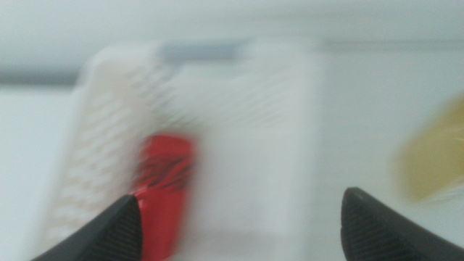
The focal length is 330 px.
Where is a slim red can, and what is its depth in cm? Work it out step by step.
Position in the image: (166, 190)
Opposite edges: (132, 192), (186, 203)
Size in pixels = sqrt((186 - 132)^2 + (203 - 192)^2) = 55 px
Actual size ≈ 5.6 cm
Depth = focal length * actual size / size in pixels = 330 * 5.6 / 55 = 33.6 cm
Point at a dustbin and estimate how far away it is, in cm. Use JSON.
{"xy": [217, 145], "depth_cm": 36.9}
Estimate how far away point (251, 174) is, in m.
0.350
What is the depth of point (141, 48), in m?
0.269
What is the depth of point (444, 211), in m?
0.312
